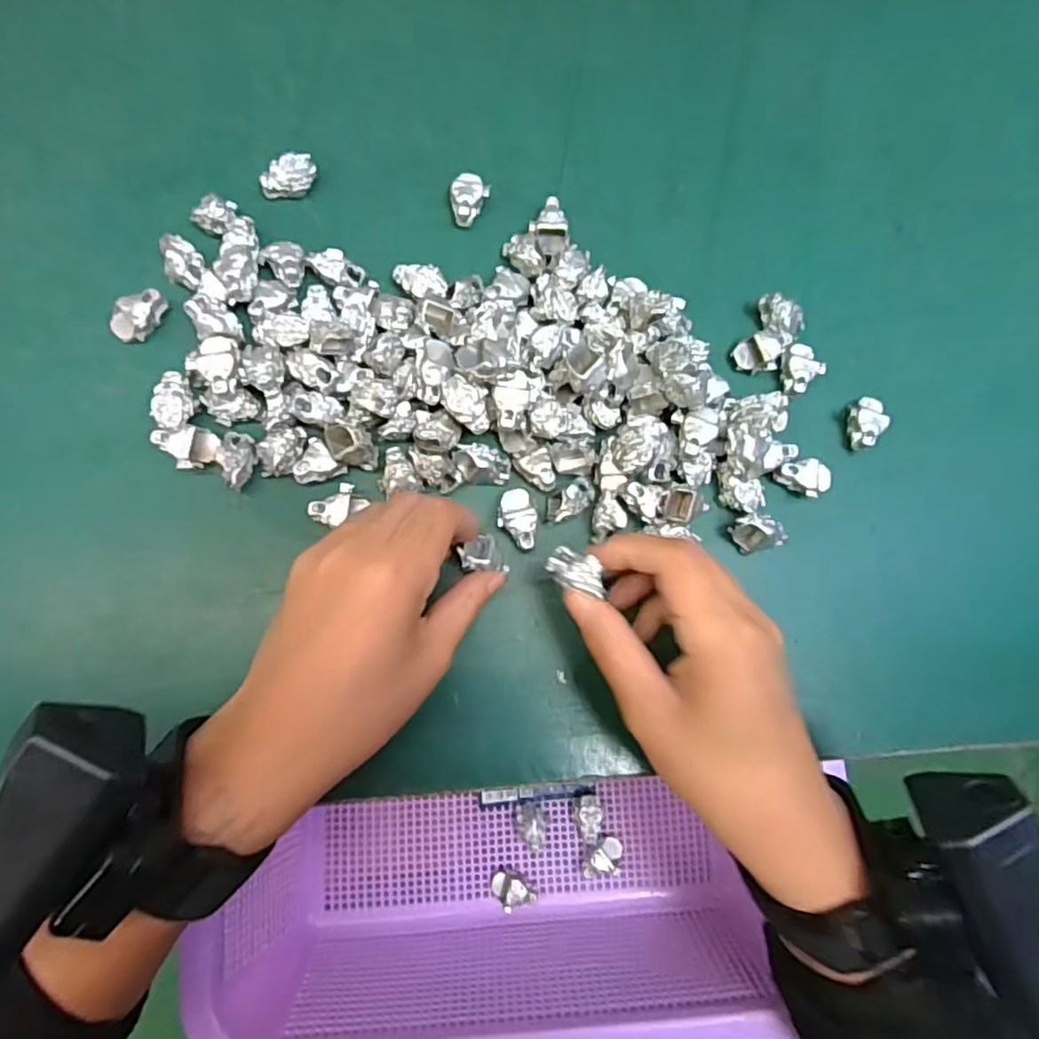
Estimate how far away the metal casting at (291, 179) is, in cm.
30.3
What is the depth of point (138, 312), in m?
0.281
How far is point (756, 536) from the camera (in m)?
0.278
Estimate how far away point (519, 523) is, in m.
0.274
